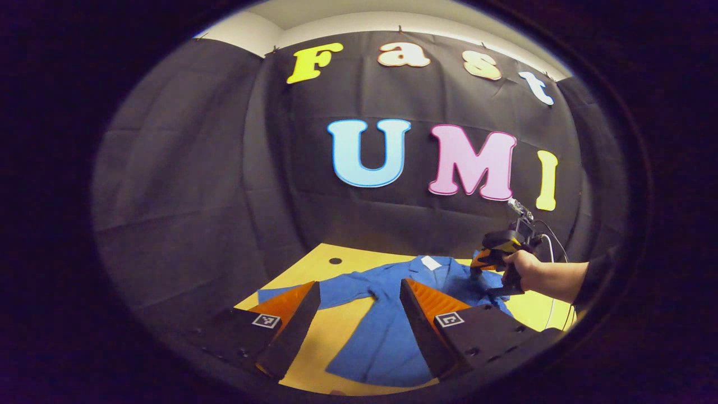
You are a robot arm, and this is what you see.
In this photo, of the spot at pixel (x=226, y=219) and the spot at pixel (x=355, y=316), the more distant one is the spot at pixel (x=226, y=219).
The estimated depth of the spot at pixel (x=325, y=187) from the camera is 0.871 meters.
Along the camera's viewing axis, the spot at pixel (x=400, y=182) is 0.783 meters out.
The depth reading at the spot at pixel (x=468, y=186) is 0.711 meters.
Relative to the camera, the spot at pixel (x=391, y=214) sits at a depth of 0.824 meters.
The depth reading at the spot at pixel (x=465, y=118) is 0.646 meters.
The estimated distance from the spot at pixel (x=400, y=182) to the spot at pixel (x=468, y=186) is 0.325 meters.
